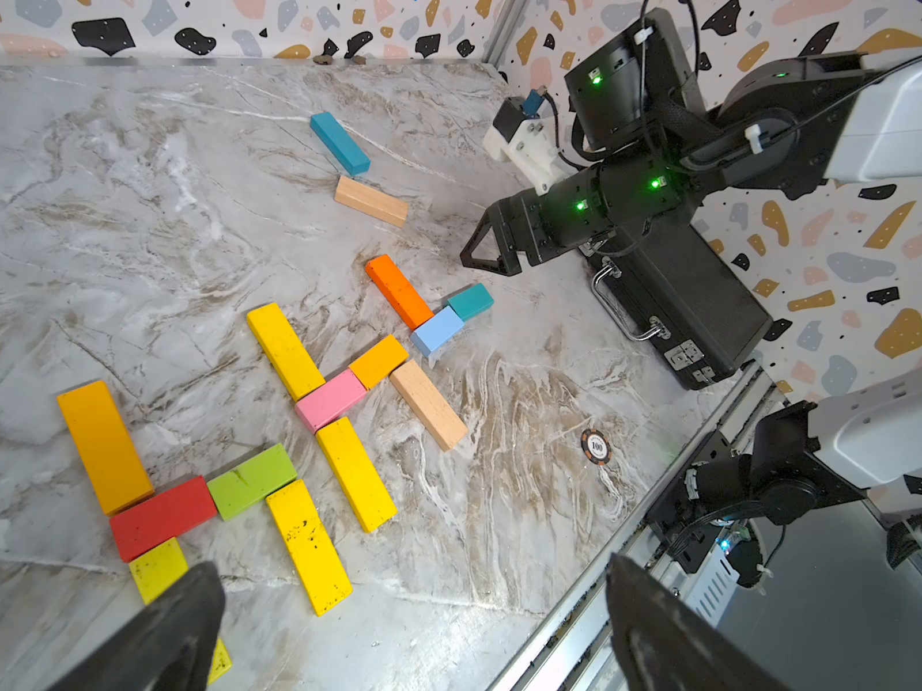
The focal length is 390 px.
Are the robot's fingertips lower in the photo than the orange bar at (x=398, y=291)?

Yes.

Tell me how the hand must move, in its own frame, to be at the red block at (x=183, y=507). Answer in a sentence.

In the tool frame, the offset from the fingertips to the red block at (x=183, y=507) is 163 millimeters left, 124 millimeters down and 140 millimeters forward.

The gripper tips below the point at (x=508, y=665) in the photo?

No.

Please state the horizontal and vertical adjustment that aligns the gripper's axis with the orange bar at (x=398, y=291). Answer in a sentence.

In gripper coordinates, pointing the fingers straight at the orange bar at (x=398, y=291) calls for a shift of 16 millimeters left and 43 millimeters down.

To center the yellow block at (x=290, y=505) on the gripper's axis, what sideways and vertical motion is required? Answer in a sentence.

To line the gripper up with the yellow block at (x=290, y=505) in its own frame, it should move 95 millimeters left and 142 millimeters down.

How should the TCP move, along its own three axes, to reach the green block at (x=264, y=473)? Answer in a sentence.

In the end effector's own frame, reaching the green block at (x=264, y=473) takes a move of 117 millimeters left, 125 millimeters down and 172 millimeters forward.

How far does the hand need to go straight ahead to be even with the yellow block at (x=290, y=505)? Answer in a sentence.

Counting only the direction the gripper points, the yellow block at (x=290, y=505) is ahead of the jaw tips by 159 millimeters.

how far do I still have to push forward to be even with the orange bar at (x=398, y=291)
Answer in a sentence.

The forward distance from the fingertips along the gripper's pointing direction to the orange bar at (x=398, y=291) is 351 millimeters.

